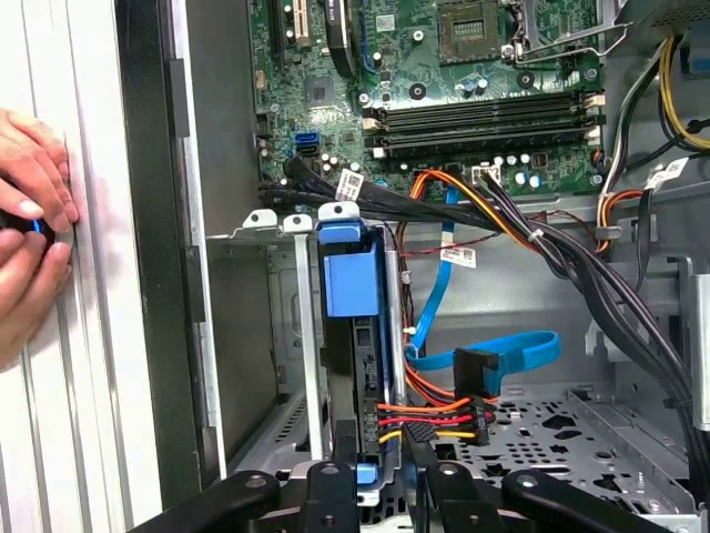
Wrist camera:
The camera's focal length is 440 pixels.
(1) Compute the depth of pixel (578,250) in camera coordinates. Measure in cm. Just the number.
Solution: 24.6
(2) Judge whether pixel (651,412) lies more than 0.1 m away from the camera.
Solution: yes
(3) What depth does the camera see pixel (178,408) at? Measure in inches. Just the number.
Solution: 7.1
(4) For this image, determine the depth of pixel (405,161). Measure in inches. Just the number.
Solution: 12.4
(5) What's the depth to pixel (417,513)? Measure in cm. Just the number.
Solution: 11.6
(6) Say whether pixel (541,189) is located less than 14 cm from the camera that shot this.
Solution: no
